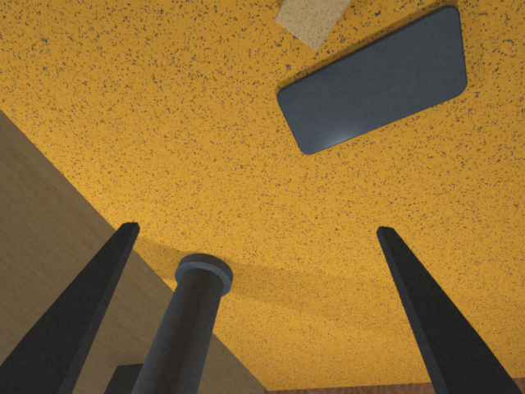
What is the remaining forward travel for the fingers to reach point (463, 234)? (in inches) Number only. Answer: 5.4
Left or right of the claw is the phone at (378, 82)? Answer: right
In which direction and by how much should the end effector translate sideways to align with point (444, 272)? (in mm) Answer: right 254
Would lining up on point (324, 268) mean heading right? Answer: Yes
